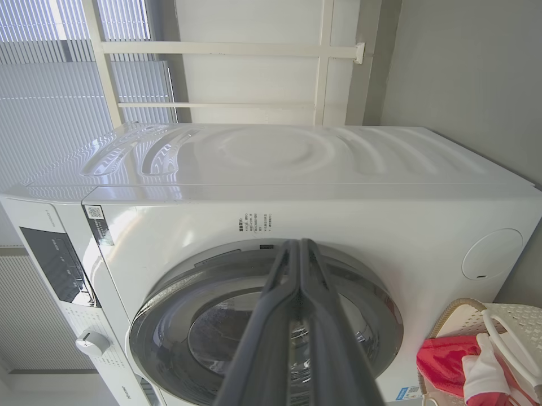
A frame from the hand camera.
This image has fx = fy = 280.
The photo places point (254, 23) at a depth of 91.7 cm.
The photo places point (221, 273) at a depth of 36.8 cm.
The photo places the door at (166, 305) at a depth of 40.6 cm.
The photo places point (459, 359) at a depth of 45.3 cm.
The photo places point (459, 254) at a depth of 39.5 cm.
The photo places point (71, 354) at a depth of 173.6 cm.
